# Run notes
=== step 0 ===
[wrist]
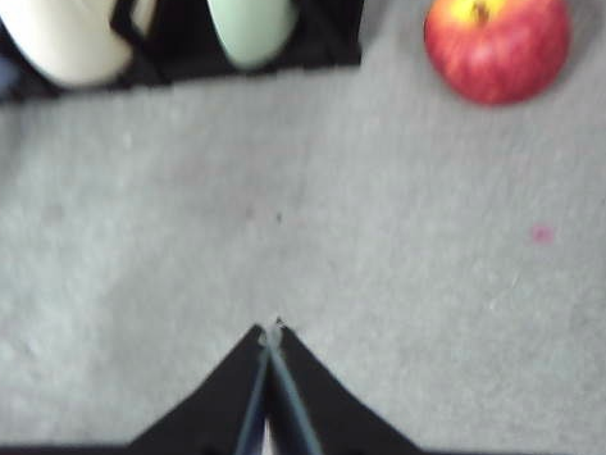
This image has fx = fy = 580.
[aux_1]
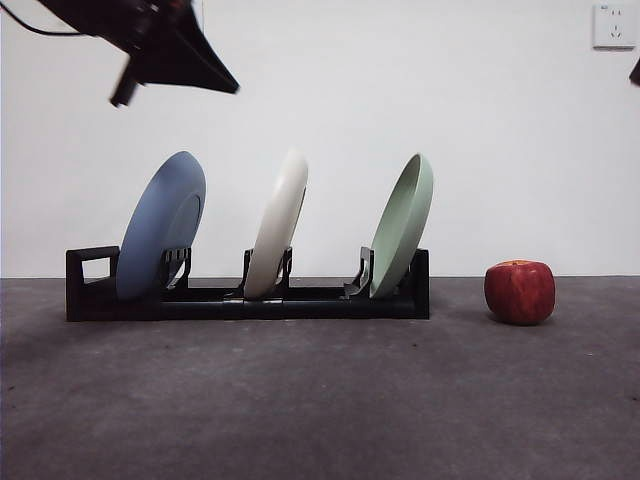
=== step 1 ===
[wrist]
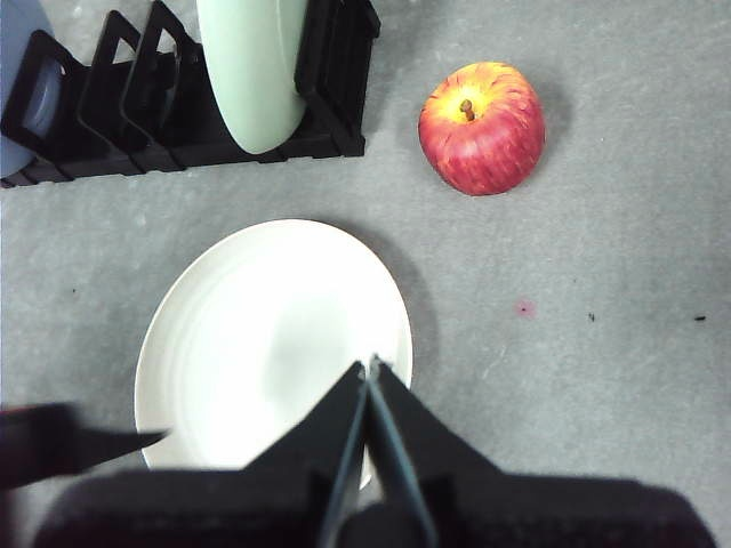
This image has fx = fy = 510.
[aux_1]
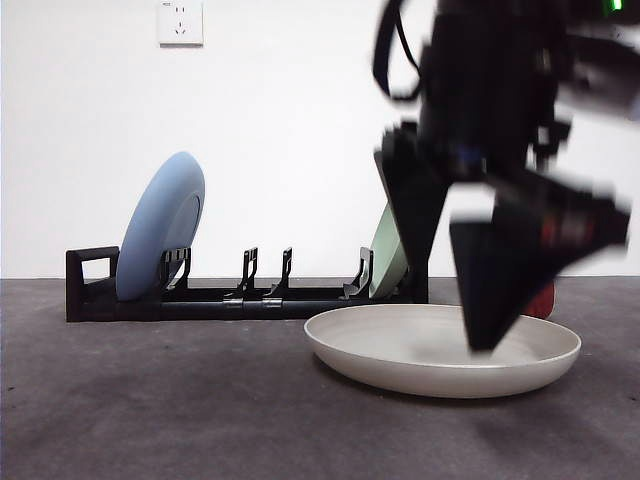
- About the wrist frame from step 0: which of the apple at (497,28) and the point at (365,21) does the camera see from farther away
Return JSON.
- {"answer": "point at (365,21)"}
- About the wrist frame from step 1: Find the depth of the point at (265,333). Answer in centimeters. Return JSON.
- {"answer_cm": 36.8}
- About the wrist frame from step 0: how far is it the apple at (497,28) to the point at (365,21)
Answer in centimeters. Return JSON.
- {"answer_cm": 13.5}
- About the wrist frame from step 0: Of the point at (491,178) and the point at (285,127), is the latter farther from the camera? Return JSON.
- {"answer": true}
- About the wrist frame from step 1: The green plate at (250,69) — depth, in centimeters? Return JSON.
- {"answer_cm": 27.0}
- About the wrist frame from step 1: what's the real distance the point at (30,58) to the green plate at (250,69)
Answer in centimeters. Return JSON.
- {"answer_cm": 29.7}
